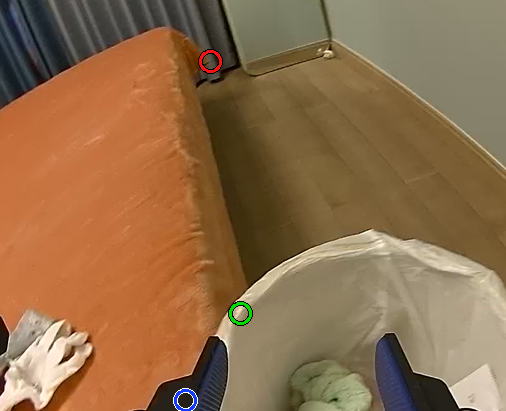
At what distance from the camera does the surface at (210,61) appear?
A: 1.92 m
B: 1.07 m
A: 1.92 m

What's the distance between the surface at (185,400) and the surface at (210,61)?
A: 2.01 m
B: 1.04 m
A: 2.01 m

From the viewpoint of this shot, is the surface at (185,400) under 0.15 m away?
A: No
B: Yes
B: Yes

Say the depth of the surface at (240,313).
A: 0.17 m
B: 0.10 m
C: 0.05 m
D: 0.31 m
D: 0.31 m

